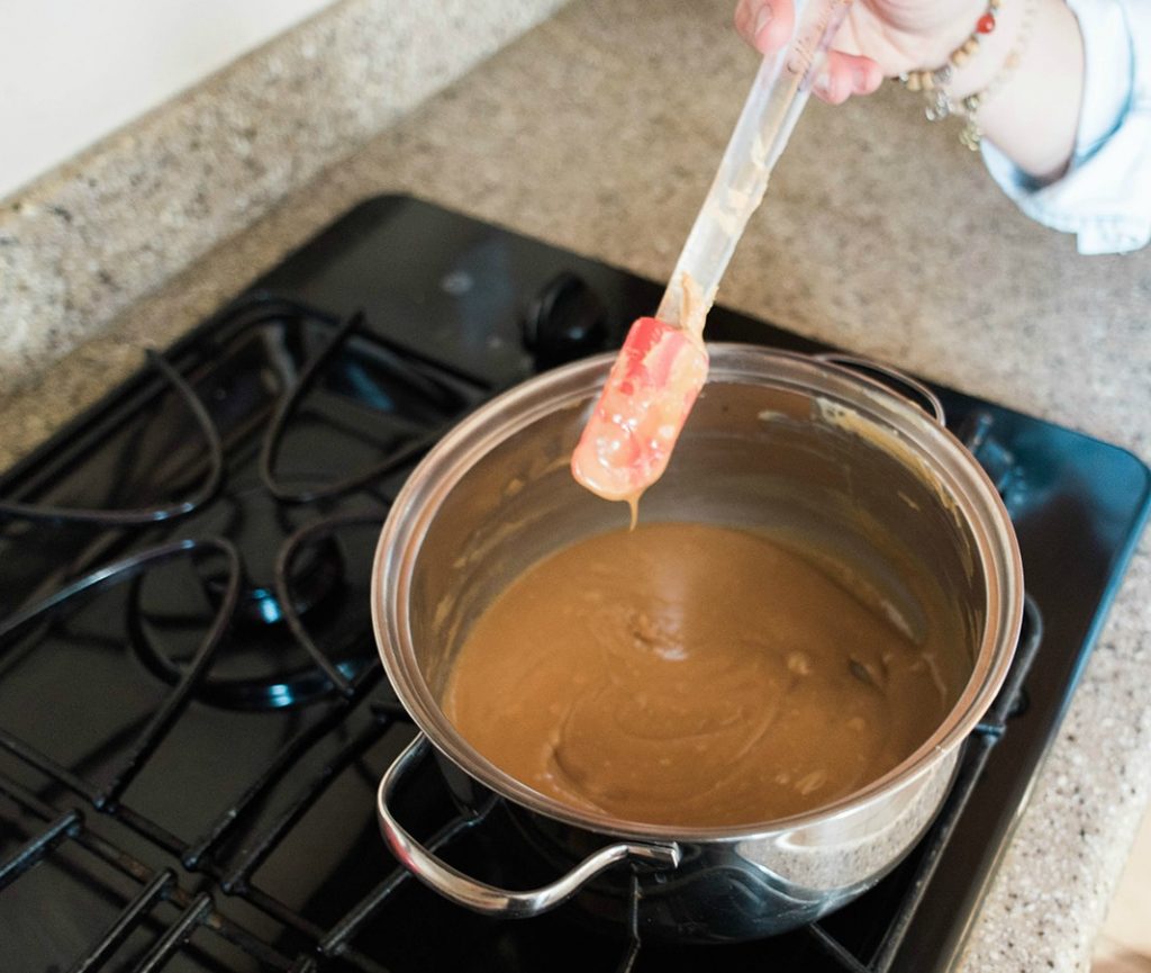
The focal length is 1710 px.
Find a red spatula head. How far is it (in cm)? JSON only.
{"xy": [641, 410], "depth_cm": 58.4}
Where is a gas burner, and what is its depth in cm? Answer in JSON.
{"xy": [264, 606], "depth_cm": 64.3}
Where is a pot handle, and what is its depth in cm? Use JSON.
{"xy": [482, 890], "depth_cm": 49.4}
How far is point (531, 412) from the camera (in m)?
0.629
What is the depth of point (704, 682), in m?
0.619
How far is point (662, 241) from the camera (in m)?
0.808
